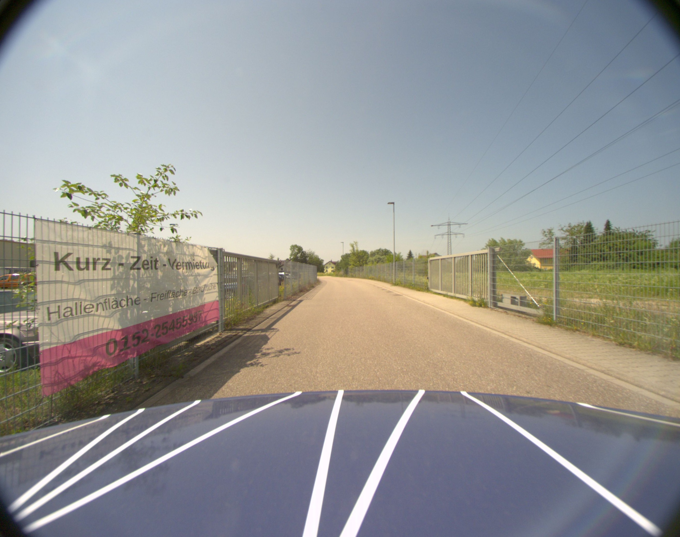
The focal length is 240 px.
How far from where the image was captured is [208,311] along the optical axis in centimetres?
531

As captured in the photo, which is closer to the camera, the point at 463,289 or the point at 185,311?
the point at 185,311

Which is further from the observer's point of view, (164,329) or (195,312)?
(195,312)

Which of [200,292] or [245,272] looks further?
[245,272]

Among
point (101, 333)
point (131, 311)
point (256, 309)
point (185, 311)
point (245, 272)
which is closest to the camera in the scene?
point (101, 333)

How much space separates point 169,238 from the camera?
3975mm

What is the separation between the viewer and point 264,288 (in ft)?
33.3

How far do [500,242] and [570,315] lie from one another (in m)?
52.2

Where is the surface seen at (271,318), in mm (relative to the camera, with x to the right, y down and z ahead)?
(-2460, 1653, 8421)

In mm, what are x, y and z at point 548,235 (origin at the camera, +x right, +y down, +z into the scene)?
(62845, -10889, 72303)

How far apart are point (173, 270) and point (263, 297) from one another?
587 centimetres

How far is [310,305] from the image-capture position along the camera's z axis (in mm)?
11247

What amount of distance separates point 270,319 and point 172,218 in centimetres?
499

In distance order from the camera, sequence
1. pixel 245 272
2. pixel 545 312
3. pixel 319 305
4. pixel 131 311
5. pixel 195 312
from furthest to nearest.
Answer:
1. pixel 319 305
2. pixel 245 272
3. pixel 545 312
4. pixel 195 312
5. pixel 131 311

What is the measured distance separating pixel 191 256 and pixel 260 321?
371 cm

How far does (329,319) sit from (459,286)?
651cm

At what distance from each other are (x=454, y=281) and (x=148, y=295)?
37.2 feet

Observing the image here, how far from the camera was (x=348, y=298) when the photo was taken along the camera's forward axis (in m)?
13.4

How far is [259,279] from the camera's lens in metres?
9.47

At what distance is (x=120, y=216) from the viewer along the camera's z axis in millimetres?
3914

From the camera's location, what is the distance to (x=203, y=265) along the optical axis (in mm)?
5138

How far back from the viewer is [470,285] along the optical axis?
374 inches

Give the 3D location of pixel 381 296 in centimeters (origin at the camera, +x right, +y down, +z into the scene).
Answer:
(232, 146, 1397)
